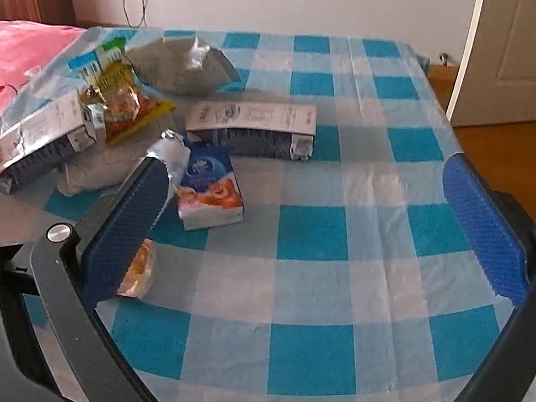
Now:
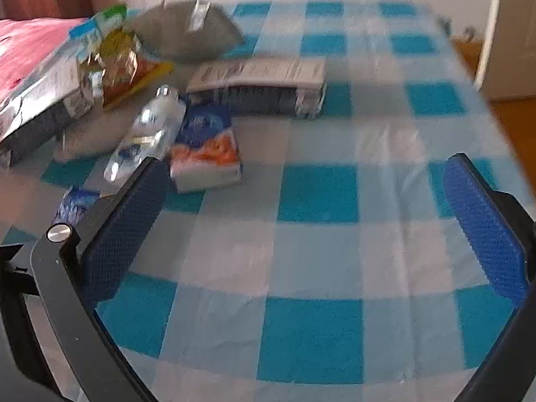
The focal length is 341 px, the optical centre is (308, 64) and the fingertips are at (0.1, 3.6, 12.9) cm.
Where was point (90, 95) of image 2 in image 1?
[92, 129]
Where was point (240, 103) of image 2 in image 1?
[238, 145]
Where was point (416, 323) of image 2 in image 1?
[397, 345]
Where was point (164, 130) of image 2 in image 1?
[171, 174]
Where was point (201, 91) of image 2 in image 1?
[199, 130]
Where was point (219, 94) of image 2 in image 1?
[219, 136]
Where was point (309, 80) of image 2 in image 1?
[302, 127]
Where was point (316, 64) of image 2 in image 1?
[309, 110]
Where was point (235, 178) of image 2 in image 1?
[237, 219]
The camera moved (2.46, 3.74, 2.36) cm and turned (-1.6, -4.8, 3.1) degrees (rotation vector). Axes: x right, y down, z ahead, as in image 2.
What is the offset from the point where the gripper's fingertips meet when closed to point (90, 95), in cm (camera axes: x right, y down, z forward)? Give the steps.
Match in image 1: (92, 129)
Lens distortion: large, but it has little effect on this depth
With the camera's turn undone = (92, 129) rotated by (1.6, 4.8, -3.1) degrees = (134, 127)
Parallax in x = 134 - 90 = 44 px
Pixels from centre = 134 - 308 = -174 px
Depth = (focal length * move right - pixels from centre * move ahead) / parallax = (341 * 2.46 - (-174) * 2.36) / 44 = (838.86 - (-410.64)) / 44 = 1249.5 / 44 = 28.4 cm
Right of the camera ≈ -21.4 cm
Down from the camera ≈ 3.0 cm
Offset = (right, down, depth) - fingertips = (-21.4, 3.0, 28.4) - (0.1, 3.6, 12.9) = (-21.5, -0.6, 15.5) cm
Would the fingertips close on that exact spot? no
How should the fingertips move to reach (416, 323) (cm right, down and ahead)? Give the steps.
Match in image 1: (397, 345)
Lens distortion: too large to triangulate
Depth ≈ 14.6 cm
Right of the camera ≈ 6.2 cm
Down from the camera ≈ 14.9 cm
Offset = (right, down, depth) - fingertips = (6.2, 14.9, 14.6) - (0.1, 3.6, 12.9) = (6.1, 11.3, 1.7) cm
Would the fingertips close on that exact spot? no
